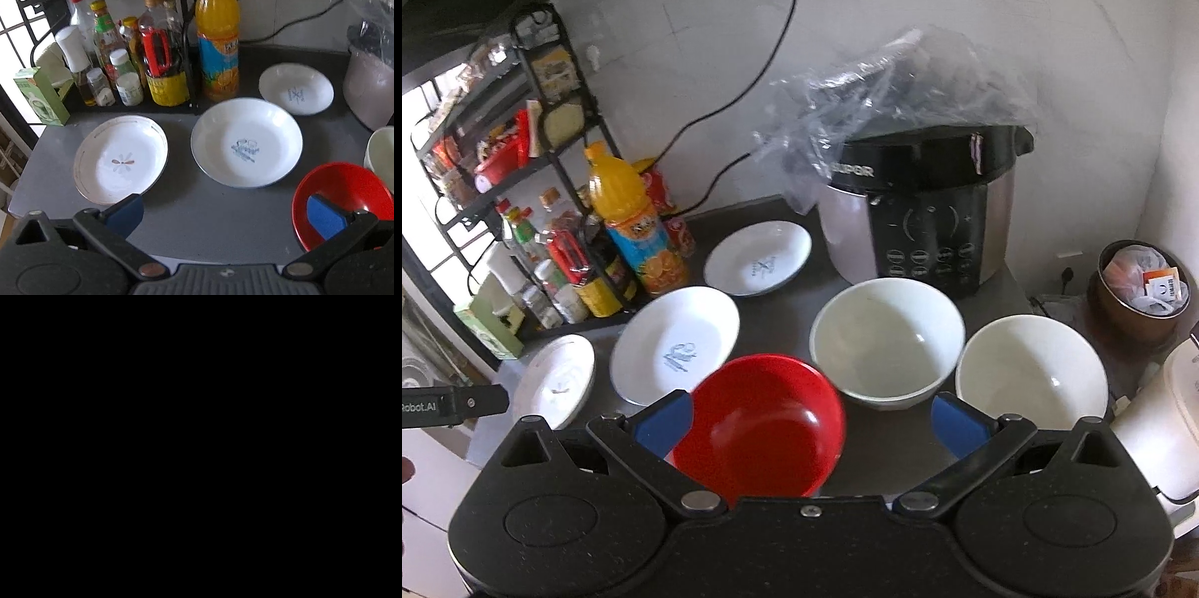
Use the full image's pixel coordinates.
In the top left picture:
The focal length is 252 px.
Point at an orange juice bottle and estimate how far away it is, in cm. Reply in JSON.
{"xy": [218, 35], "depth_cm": 42.3}
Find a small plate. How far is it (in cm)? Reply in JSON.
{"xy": [295, 89], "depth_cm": 56.7}
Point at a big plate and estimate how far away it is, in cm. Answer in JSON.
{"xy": [246, 142], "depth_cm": 47.7}
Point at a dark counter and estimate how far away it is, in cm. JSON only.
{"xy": [222, 215], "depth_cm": 39.5}
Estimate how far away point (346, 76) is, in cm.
50.5
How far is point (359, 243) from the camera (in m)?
0.071
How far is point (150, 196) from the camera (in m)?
0.419
